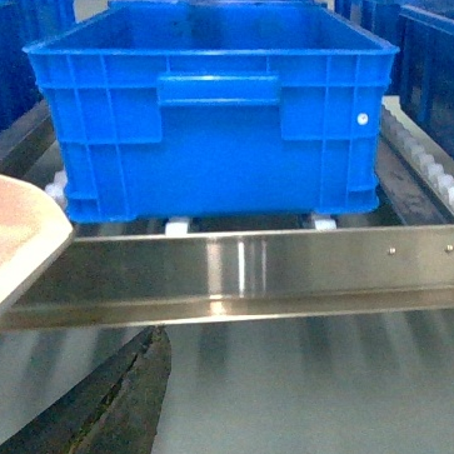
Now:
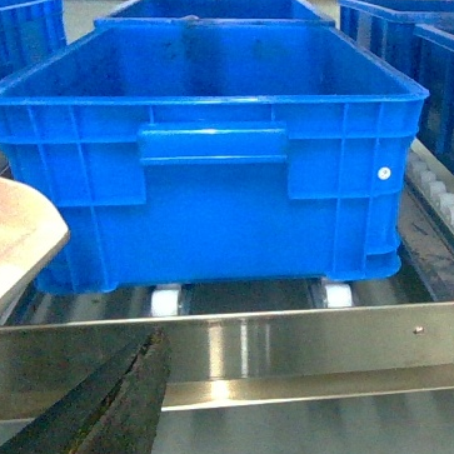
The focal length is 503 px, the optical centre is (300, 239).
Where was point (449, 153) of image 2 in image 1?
[430, 122]
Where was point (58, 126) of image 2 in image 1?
[90, 74]
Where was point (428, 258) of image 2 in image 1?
[402, 196]
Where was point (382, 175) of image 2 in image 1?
[360, 120]
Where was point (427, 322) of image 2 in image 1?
[399, 244]
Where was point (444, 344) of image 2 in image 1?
[415, 266]
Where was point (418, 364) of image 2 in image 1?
[393, 284]
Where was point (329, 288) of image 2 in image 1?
[317, 222]
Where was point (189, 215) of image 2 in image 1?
[198, 153]
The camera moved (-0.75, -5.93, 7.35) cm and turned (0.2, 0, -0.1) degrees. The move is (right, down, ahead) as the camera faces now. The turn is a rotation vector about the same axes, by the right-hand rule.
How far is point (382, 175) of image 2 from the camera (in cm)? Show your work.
Match in image 1: (360, 120)
Lens distortion: small
Without the rotation = (360, 120) rotated by (-0.2, 0, 0.1) degrees = (360, 122)
Shift in y = 122 - 175 = -53 px
Pixels from centre = 122 - 239 = -117 px
Depth = (focal length * move down - pixels from centre * move ahead) / shift = (503 * (-5.93) - (-117) * 7.35) / (-53) = (-2982.79 - (-859.95)) / (-53) = -2122.84 / (-53) = 40.1 cm
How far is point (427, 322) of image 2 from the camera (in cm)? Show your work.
Match in image 1: (399, 244)
Lens distortion: small
Without the rotation = (399, 244) rotated by (-0.2, 0, 0.1) degrees = (399, 246)
Shift in y = 246 - 322 = -76 px
Pixels from centre = 246 - 239 = 7 px
Depth = (focal length * move down - pixels from centre * move ahead) / shift = (503 * (-5.93) - 7 * 7.35) / (-76) = (-2982.79 - 51.45) / (-76) = -3034.24 / (-76) = 39.9 cm
